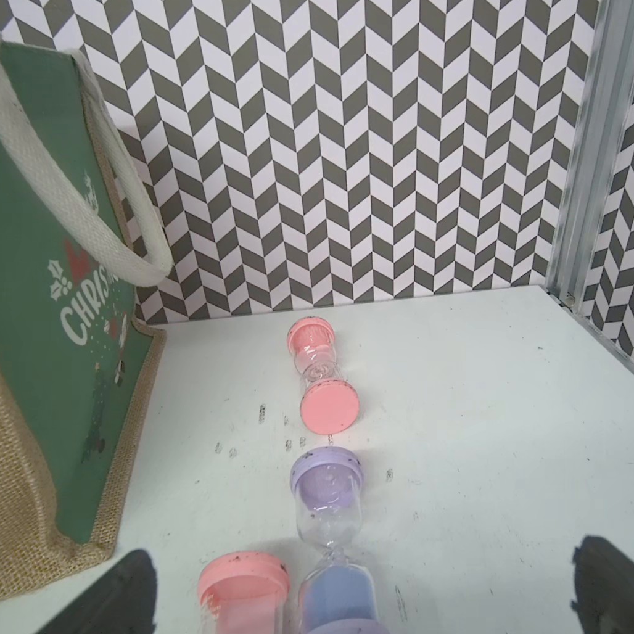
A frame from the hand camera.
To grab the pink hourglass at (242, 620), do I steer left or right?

Left

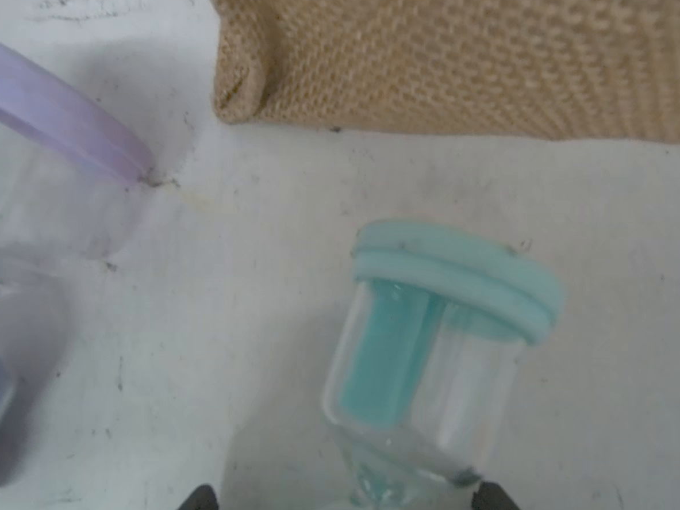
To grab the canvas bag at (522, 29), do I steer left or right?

Right

